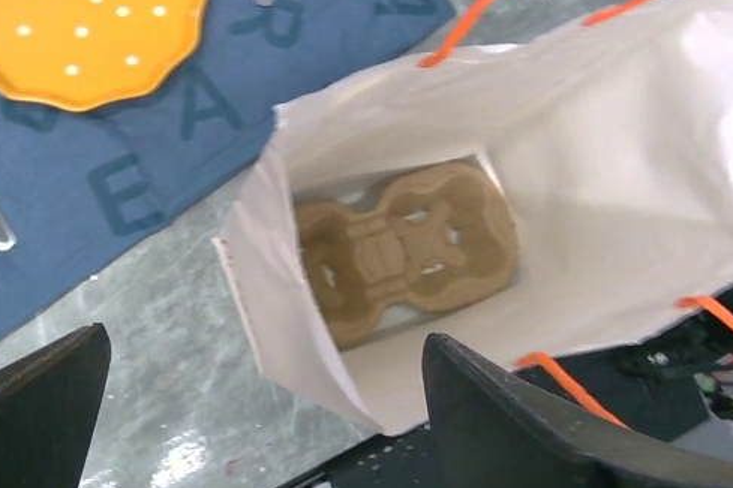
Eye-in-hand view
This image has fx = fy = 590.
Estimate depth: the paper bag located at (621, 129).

The paper bag located at (621, 129) sits about 31.1 cm away.

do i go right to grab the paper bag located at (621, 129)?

yep

